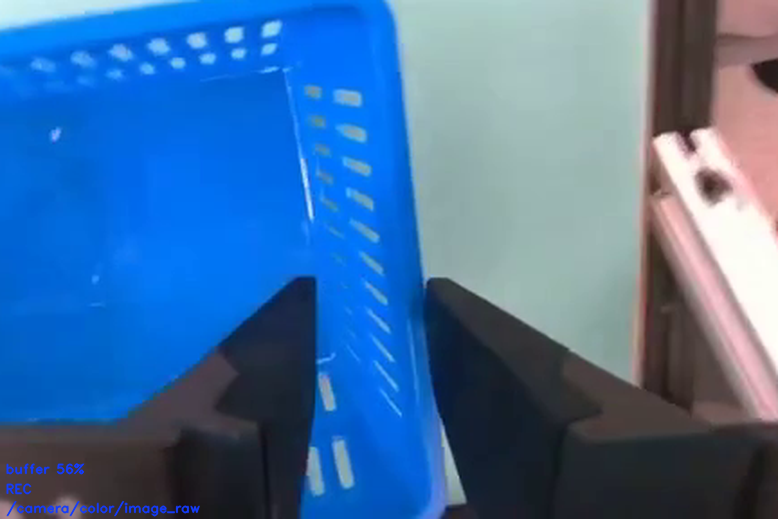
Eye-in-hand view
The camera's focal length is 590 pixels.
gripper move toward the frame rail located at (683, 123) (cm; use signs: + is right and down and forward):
[10.1, -1.7, 7.9]
